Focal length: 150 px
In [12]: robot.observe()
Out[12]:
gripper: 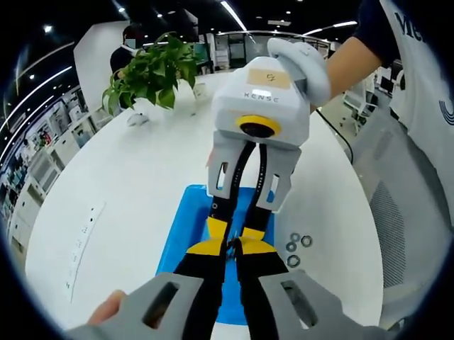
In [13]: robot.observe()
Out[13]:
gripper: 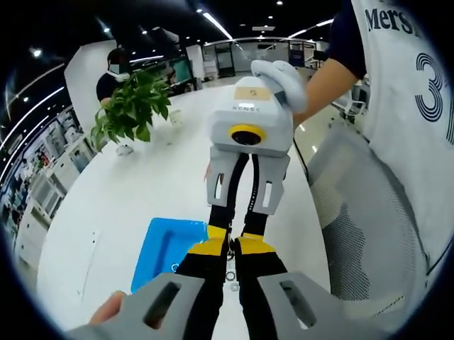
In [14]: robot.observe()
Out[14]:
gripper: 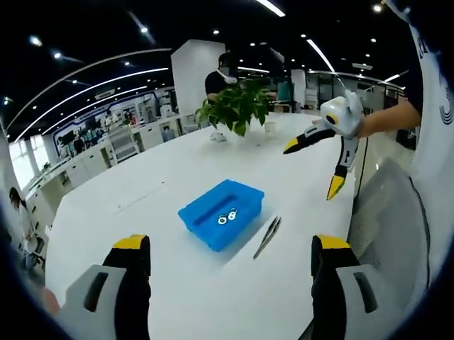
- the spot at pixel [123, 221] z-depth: 358 mm.
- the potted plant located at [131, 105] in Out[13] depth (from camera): 396 mm.
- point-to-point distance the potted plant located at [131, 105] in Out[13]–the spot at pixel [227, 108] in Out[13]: 484 mm.
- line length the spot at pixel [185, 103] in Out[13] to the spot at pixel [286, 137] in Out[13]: 1237 mm.
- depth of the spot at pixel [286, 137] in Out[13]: 107 mm.
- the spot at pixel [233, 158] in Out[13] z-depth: 155 mm.
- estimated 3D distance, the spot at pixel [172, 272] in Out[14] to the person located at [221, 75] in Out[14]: 1690 mm.
